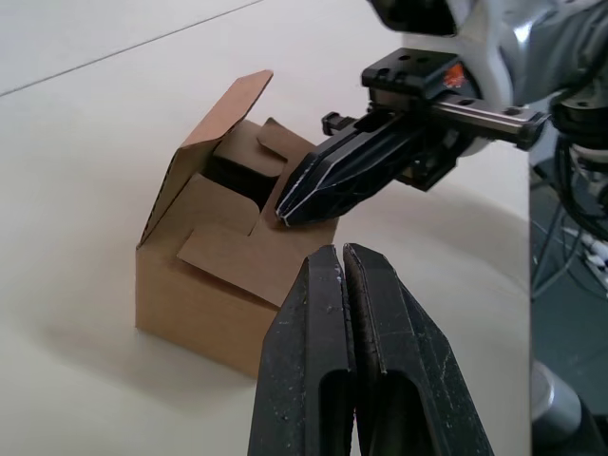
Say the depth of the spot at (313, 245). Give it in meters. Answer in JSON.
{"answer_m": 0.155}
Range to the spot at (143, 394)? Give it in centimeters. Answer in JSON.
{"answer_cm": 16.0}
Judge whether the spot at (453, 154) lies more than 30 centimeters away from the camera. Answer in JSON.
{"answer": false}
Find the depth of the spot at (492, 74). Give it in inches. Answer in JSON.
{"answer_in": 7.0}
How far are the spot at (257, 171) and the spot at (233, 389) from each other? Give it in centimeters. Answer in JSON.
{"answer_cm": 10.1}
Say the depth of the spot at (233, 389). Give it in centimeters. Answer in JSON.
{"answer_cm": 17.2}
